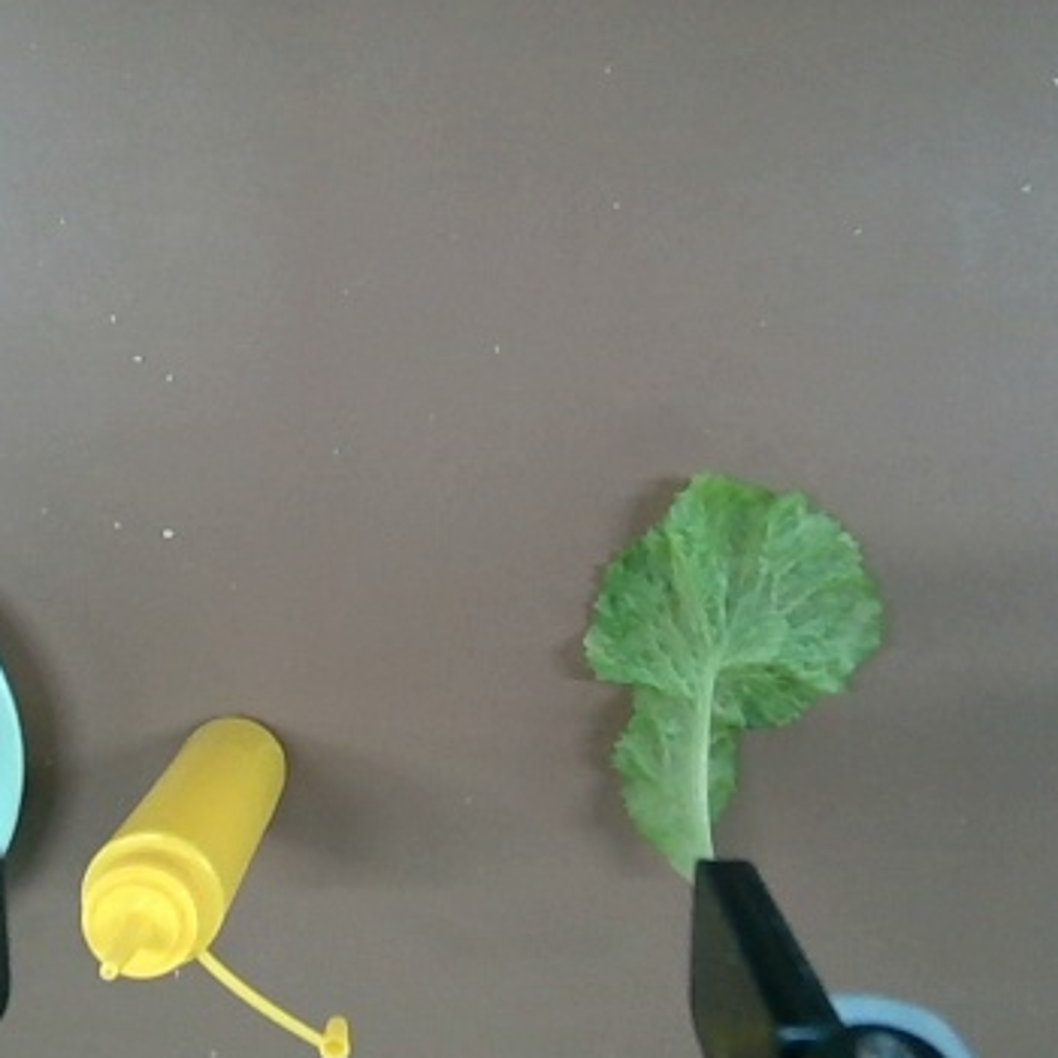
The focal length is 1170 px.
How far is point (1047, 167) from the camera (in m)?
0.490
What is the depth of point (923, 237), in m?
0.494
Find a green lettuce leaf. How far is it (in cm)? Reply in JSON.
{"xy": [742, 612], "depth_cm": 49.2}
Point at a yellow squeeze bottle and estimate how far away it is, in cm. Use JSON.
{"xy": [158, 890], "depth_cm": 37.2}
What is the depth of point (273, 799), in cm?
49.1
